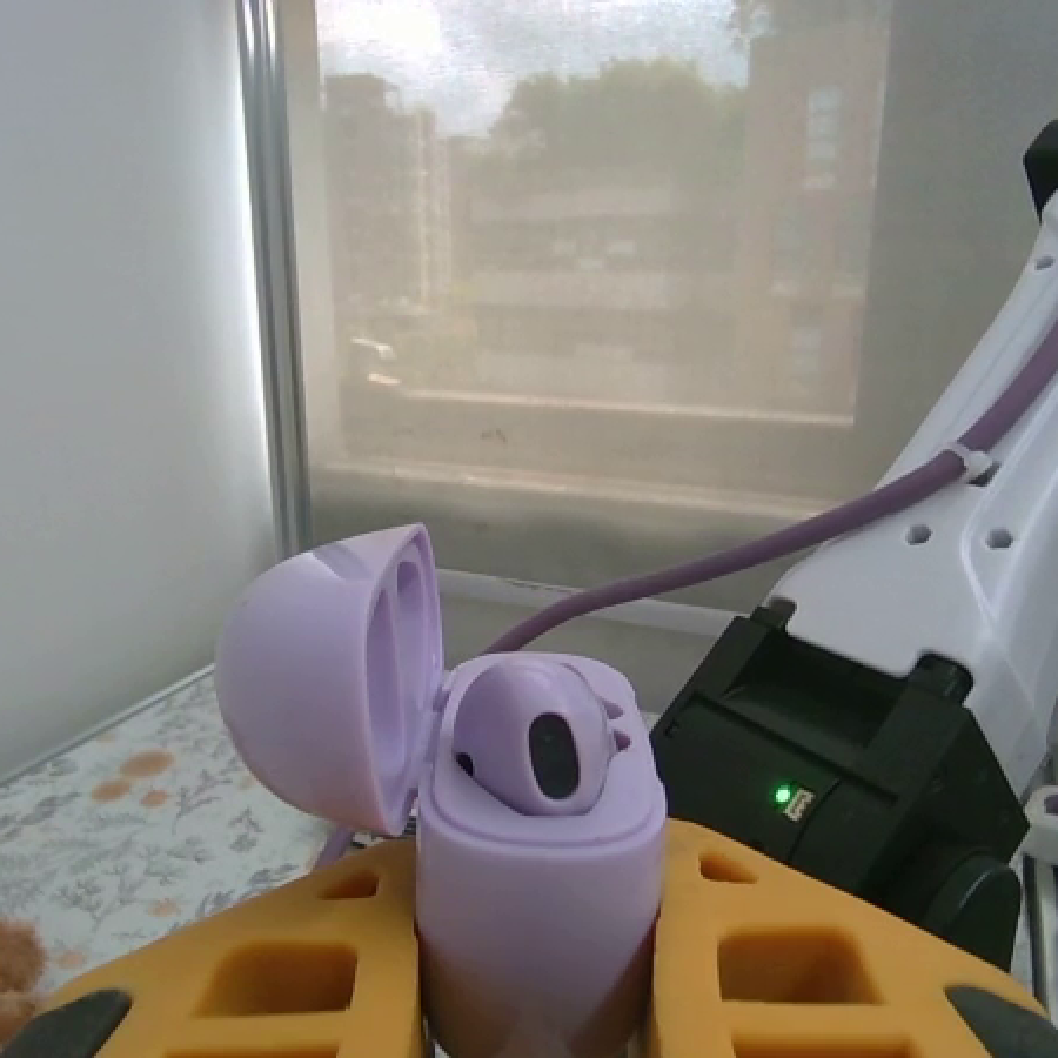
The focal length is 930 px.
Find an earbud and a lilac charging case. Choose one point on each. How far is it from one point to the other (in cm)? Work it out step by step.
Earbud: pixel (532, 734), depth: about 7.1 cm
Lilac charging case: pixel (537, 906), depth: about 6.7 cm
Difference across the image: about 1.2 cm
Depth difference = 7.1 - 6.7 = 0.4 cm
Distance = sqrt(difference across the image^2 + depth difference^2) = sqrt(1.2^2 + 0.4^2) = 1.3 cm
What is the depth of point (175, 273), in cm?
86.0
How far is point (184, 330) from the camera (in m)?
0.877
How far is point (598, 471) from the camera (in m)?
0.915
